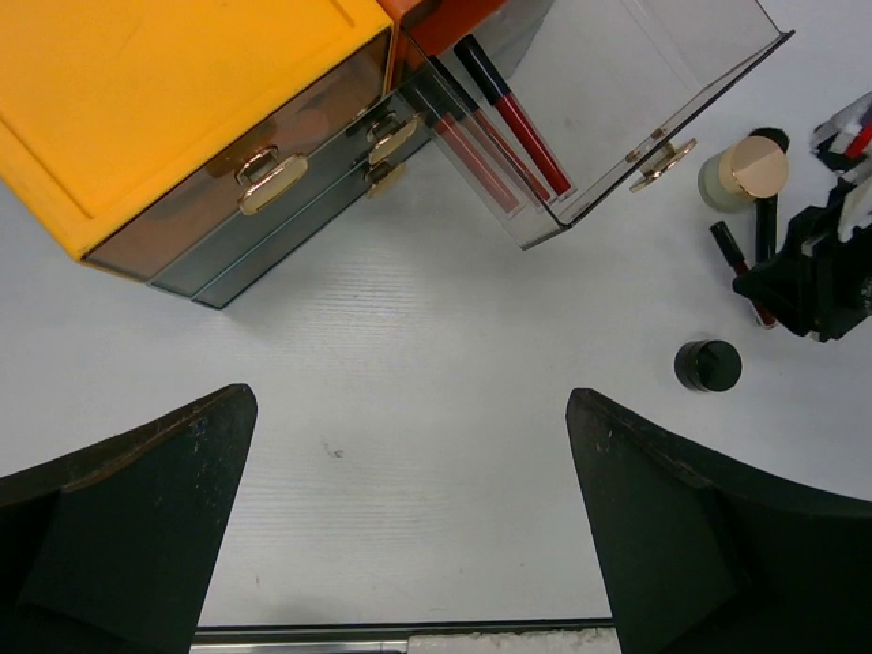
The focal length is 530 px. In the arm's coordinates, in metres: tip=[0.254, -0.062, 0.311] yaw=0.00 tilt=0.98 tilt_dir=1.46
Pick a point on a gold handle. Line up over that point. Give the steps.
Gold handle: at (265, 176)
Spot straight below the gripper: (365, 388)
Error right in the image ~ -0.055 m
Error up in the image ~ 0.096 m
Image right, in the arm's axes = (cos(yaw), sin(yaw)) = (cos(0.00), sin(0.00)) = (1.000, 0.000)
Image up, in the arm's axes = (-sin(yaw), cos(yaw)) = (0.000, 1.000)
Move = error right * image right + error up * image up = -0.055 * (1.000, 0.000) + 0.096 * (0.000, 1.000) = (-0.055, 0.096) m
New position = tip + move = (0.254, -0.062) + (-0.055, 0.096) = (0.199, 0.034) m
Length of the move = sqrt((-0.055)**2 + 0.096**2) = 0.111 m
Lined up before the move (within 0.02 m)? 0.111 >= 0.02, so no
